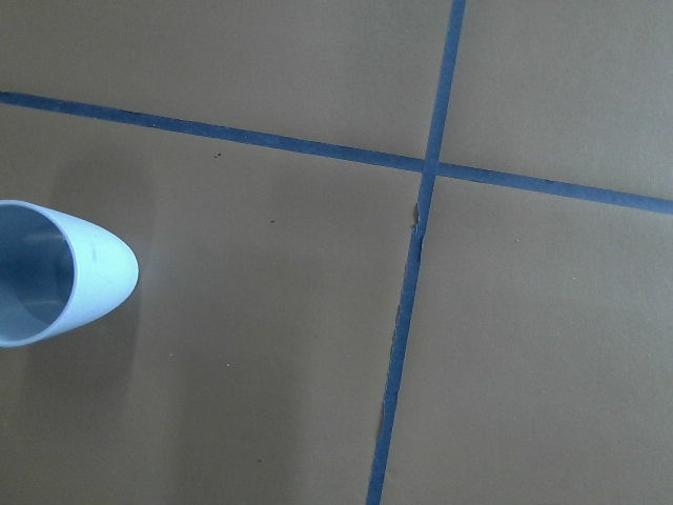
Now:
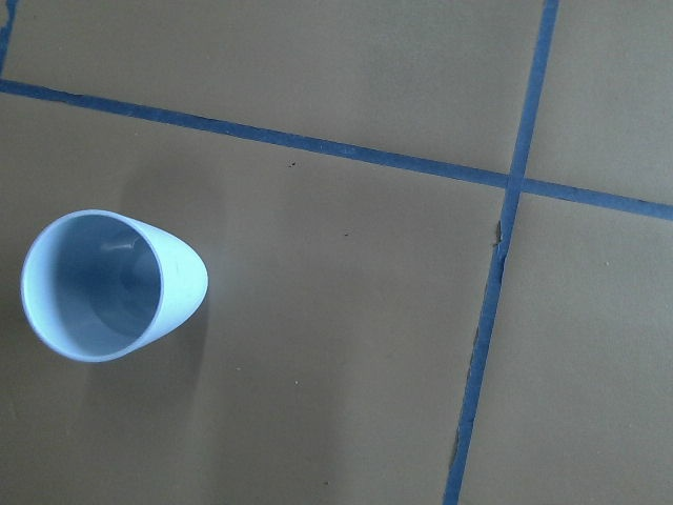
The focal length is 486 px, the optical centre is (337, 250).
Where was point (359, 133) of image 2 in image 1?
[281, 123]
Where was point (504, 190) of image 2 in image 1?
[420, 175]
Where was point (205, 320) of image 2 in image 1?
[138, 308]
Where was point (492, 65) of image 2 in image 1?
[406, 56]
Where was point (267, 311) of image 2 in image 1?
[197, 298]
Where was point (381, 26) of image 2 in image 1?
[299, 20]
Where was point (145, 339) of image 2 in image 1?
[60, 325]
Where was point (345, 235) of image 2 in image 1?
[271, 221]
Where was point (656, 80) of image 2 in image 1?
[559, 67]
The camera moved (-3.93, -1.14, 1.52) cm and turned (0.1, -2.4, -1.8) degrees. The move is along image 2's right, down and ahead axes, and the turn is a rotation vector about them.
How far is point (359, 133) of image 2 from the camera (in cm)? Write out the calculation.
In image 1: (281, 123)
Lens distortion: small
Without the rotation = (281, 123) rotated by (-0.1, 2.4, 1.8) degrees = (306, 123)
Disparity in x = 306 - 359 = -53 px
Pixels from centre = 306 - 337 = -31 px
Depth = (focal length · move right - pixels from centre · move ahead) / disparity = (486 · (-3.93) - (-31) · 1.52) / (-53) = (-1909.98 - (-47.12)) / (-53) = -1862.86 / (-53) = 35.1 cm
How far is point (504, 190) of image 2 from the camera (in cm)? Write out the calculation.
In image 1: (420, 175)
Lens distortion: small
Without the rotation = (420, 175) rotated by (-0.1, 2.4, 1.8) degrees = (443, 178)
Disparity in x = 443 - 504 = -61 px
Pixels from centre = 443 - 337 = 106 px
Depth = (focal length · move right - pixels from centre · move ahead) / disparity = (486 · (-3.93) - 106 · 1.52) / (-61) = (-1909.98 - 161.12) / (-61) = -2071.1 / (-61) = 34.0 cm
